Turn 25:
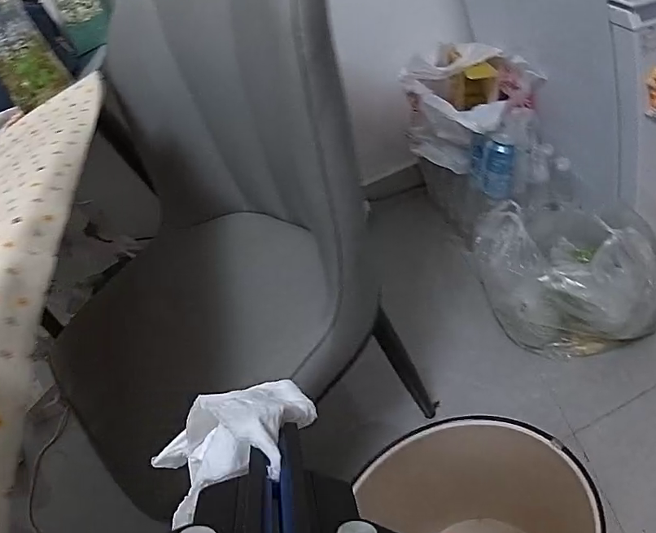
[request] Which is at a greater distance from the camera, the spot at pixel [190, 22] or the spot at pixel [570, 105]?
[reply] Seen from the camera, of the spot at pixel [190, 22] and the spot at pixel [570, 105] the further one is the spot at pixel [570, 105].
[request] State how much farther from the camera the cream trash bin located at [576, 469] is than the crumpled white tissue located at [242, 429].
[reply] Measured from the camera, the cream trash bin located at [576, 469] sits behind the crumpled white tissue located at [242, 429] by 0.240 m.
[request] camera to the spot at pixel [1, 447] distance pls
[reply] The spot at pixel [1, 447] is at a depth of 0.203 m.
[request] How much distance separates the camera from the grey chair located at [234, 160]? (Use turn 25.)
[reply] From the look of it, the grey chair located at [234, 160] is 0.713 m from the camera.
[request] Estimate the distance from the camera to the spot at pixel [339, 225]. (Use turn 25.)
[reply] From where the picture was taken, the spot at pixel [339, 225] is about 0.484 m away.
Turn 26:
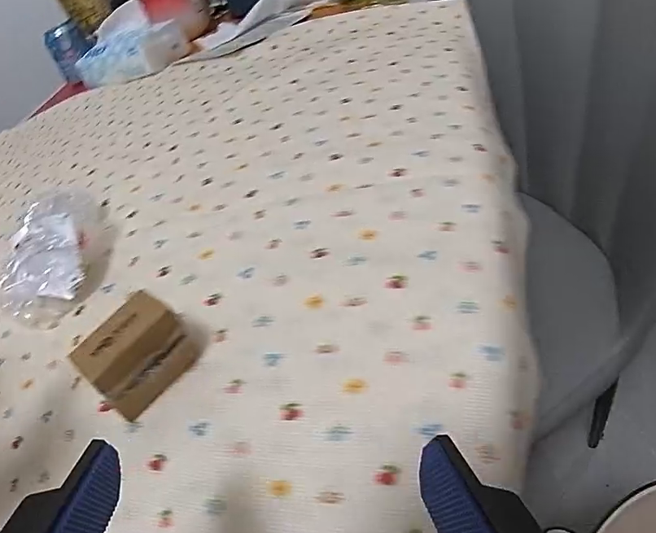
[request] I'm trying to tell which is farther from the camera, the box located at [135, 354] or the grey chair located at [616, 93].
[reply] Of the two, the box located at [135, 354] and the grey chair located at [616, 93], the farther is the grey chair.
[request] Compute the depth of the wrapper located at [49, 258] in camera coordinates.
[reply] In this image, the depth of the wrapper located at [49, 258] is roughly 0.267 m.
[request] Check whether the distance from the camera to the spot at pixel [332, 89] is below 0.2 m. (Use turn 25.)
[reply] No
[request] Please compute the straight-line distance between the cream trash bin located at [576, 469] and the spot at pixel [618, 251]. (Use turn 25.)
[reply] The distance from the cream trash bin located at [576, 469] to the spot at pixel [618, 251] is 0.472 m.
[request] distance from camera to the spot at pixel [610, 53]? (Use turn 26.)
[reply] From the lens, the spot at pixel [610, 53] is about 0.482 m away.
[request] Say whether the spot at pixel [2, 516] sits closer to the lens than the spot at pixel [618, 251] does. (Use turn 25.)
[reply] Yes
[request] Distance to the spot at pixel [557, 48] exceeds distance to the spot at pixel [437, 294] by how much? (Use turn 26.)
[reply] Relative to the spot at pixel [437, 294], the spot at pixel [557, 48] is further back by 0.346 m.
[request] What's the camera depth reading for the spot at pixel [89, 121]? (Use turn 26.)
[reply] Looking through the camera, the spot at pixel [89, 121] is about 0.531 m away.
